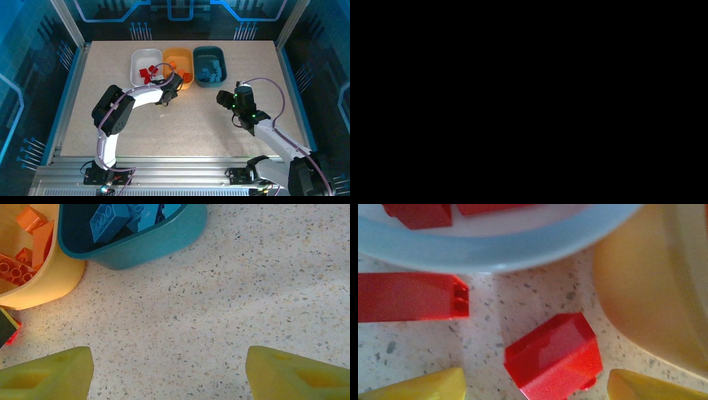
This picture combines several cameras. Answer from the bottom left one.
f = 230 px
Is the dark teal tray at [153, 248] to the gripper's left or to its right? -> Left
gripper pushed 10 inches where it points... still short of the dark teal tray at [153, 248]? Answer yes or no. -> No
